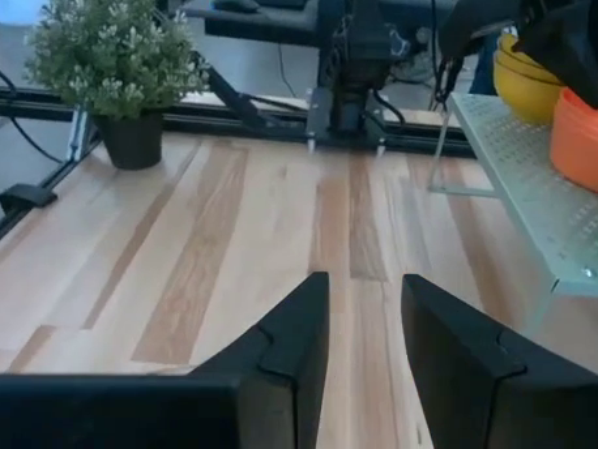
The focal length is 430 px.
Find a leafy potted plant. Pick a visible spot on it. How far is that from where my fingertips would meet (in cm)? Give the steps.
Where the fingertips would meet: at (366, 290), depth ≈ 10.9 cm
Leafy potted plant: at (116, 61), depth ≈ 44.8 cm
Forward = object depth - fingertip depth = 44.8 - 10.9 = 33.9 cm
Right of the fingertips ≈ -23.3 cm
Down from the fingertips ≈ -18.5 cm
Total distance = √(forward² + right² + down²) = √(33.9² + (-23.3)² + (-18.5)²) = 45.1 cm
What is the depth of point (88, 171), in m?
0.55
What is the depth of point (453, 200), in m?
0.57
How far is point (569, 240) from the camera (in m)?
0.29
